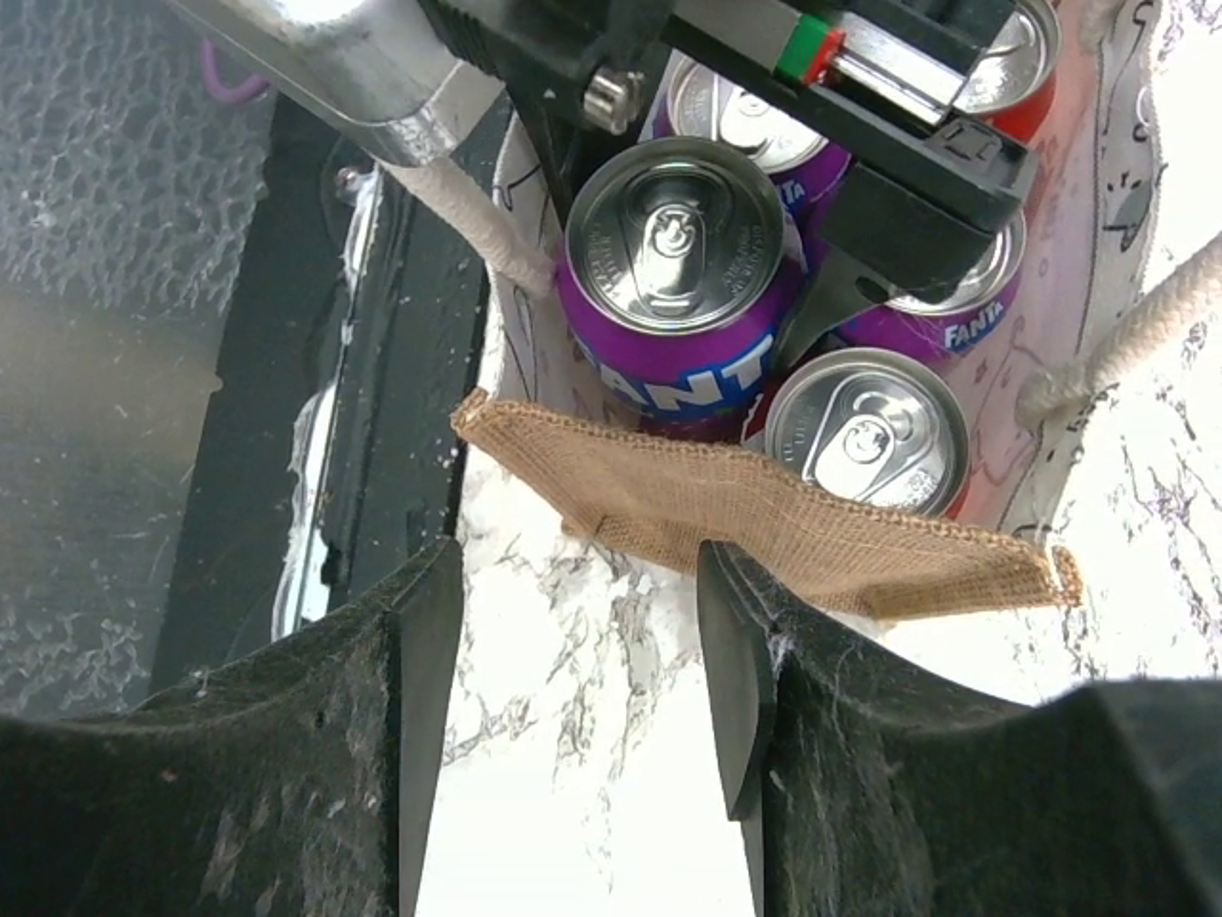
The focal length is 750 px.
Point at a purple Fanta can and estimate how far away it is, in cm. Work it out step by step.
Position in the image: (676, 281)
Opposite edges: (627, 403), (723, 148)
Apparent size = √((723 − 627)² + (403 − 148)²) = 272 px
Physical size ≈ 7.2 cm
Distance from the camera = focal length × physical size / apparent size = 750 × 7.2 / 272 = 19.9 cm
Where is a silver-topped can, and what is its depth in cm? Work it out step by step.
Position in the image: (863, 421)
Opposite edges: (770, 408), (969, 444)
Apparent size = √((969 − 770)² + (444 − 408)²) = 202 px
Physical size ≈ 5.3 cm
Distance from the camera = focal length × physical size / apparent size = 750 × 5.3 / 202 = 19.7 cm
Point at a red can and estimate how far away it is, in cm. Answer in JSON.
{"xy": [1007, 94], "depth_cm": 21.8}
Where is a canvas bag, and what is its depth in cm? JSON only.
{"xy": [642, 495], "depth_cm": 21.7}
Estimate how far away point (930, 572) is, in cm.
18.4
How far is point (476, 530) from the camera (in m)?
0.326
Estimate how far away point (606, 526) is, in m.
0.296
